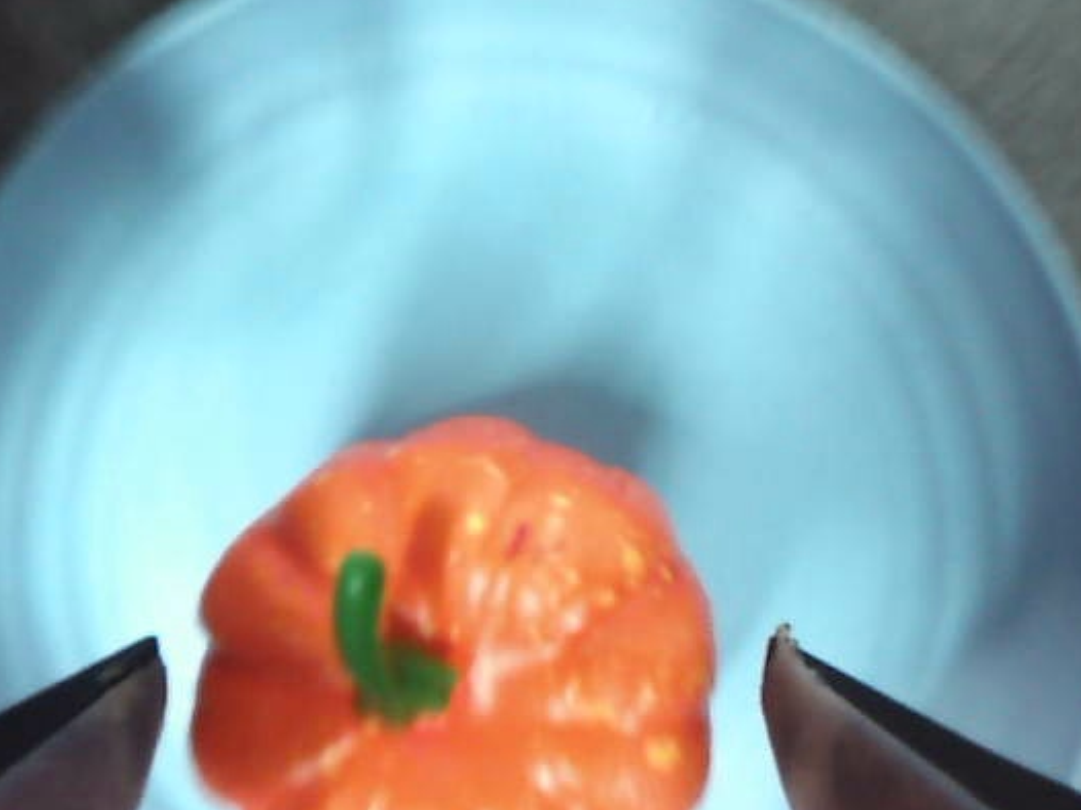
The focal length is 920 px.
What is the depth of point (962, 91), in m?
0.17
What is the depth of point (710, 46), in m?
0.15
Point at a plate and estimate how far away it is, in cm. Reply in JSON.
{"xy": [677, 229], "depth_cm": 16.6}
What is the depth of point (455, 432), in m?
0.13
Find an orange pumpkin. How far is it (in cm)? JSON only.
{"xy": [483, 726], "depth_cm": 12.2}
